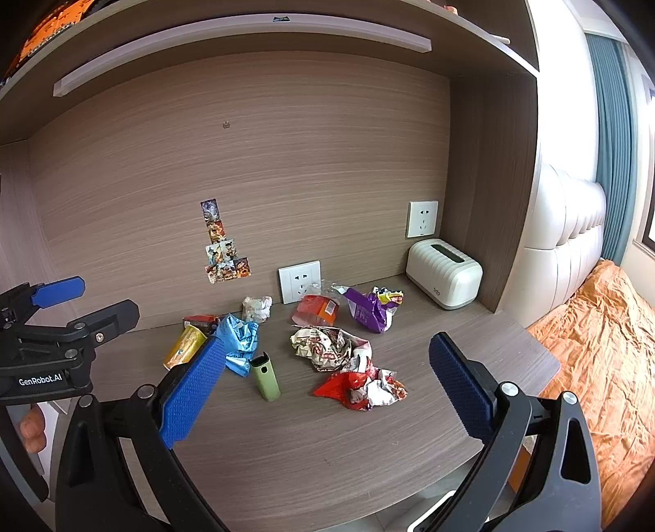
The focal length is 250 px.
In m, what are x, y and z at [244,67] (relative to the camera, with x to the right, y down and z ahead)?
(-0.133, -0.327, 0.293)

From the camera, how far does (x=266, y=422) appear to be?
0.977ft

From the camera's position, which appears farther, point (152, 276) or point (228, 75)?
point (152, 276)

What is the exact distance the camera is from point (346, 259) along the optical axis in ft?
1.78

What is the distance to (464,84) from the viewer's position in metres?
0.37

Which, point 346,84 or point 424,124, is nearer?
point 346,84

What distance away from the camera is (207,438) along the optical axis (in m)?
0.26

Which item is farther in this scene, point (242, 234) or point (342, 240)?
point (342, 240)

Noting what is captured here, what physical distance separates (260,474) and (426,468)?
209 mm

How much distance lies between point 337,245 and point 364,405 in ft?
1.05

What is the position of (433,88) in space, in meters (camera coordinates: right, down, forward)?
(0.233, -0.392, 0.405)

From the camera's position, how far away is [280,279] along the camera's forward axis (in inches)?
19.58

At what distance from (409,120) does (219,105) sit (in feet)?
1.19

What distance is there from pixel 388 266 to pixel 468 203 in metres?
0.24

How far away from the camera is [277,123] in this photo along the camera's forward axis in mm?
362

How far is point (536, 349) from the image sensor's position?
357 millimetres

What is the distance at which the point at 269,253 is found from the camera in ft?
1.56
